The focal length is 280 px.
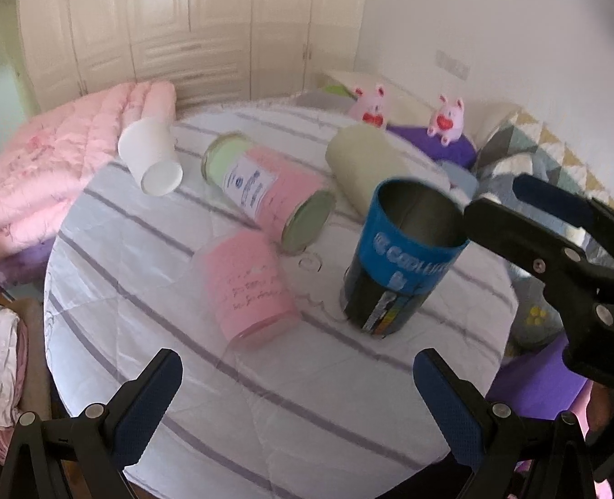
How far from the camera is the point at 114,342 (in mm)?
177

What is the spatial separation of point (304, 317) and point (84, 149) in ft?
3.012

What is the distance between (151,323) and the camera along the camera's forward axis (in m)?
0.194

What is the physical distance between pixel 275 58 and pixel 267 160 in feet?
6.100

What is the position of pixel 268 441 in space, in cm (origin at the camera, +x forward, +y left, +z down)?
(15.3, 2.5, 12.7)

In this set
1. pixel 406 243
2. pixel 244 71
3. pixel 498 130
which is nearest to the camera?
pixel 406 243

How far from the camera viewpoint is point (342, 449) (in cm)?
15.4

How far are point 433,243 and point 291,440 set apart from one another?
0.167 metres

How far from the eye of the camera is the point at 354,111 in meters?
0.675

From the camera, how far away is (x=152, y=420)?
7.2 centimetres

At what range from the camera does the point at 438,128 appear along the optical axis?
0.775 m

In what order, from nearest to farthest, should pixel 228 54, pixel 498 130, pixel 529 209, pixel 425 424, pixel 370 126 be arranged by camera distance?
1. pixel 425 424
2. pixel 370 126
3. pixel 529 209
4. pixel 498 130
5. pixel 228 54

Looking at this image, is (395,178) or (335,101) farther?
(335,101)

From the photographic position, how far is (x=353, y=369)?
19.5cm

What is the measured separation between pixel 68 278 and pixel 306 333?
9.62 inches

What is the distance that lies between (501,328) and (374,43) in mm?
1961

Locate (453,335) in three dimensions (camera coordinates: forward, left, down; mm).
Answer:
(220, -133, 75)

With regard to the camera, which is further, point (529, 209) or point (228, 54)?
point (228, 54)

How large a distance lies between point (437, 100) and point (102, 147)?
149.8 centimetres

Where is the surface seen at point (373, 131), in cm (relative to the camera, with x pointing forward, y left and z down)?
(29.1, -7.6, -13.4)

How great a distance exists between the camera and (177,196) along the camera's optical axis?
291 mm

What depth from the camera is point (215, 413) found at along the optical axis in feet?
0.525
